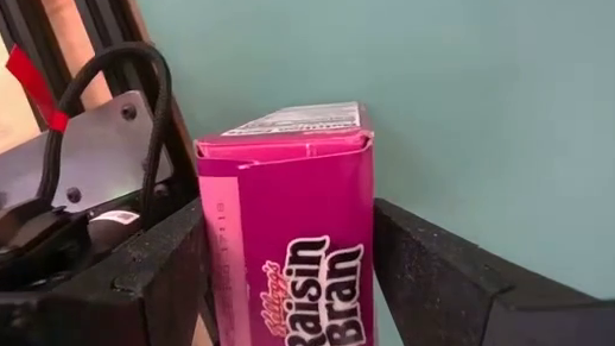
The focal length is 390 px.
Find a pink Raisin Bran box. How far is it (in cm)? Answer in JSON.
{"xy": [287, 167], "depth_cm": 8.1}
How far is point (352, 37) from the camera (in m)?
0.188
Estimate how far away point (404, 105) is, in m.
0.188
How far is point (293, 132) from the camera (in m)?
0.092
